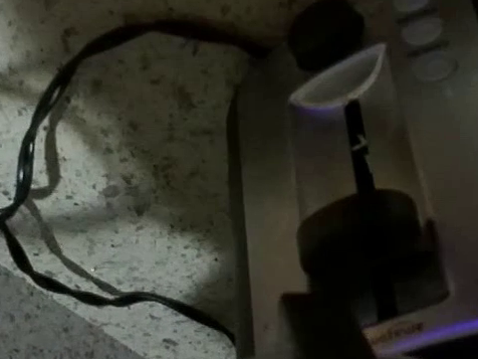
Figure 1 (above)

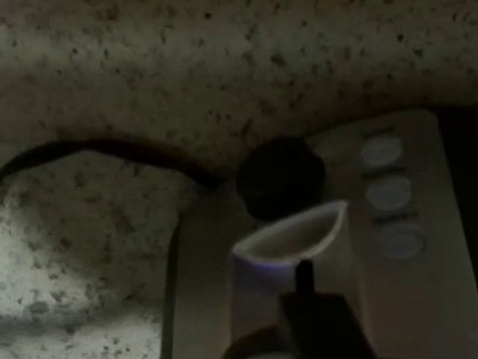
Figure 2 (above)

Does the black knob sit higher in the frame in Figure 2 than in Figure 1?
No.
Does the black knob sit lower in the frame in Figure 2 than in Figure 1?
Yes.
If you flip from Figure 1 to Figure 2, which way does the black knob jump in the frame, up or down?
Down.
